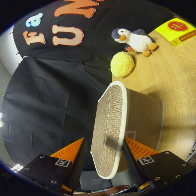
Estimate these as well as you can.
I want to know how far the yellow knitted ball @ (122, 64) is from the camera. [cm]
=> 42.7 cm.
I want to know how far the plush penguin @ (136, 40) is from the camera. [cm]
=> 30.2 cm.
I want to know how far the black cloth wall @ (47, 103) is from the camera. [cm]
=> 87.3 cm.
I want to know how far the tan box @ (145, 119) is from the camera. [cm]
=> 19.1 cm.
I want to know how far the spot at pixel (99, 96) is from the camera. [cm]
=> 108.3 cm.
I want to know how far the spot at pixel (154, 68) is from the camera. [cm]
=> 31.2 cm.
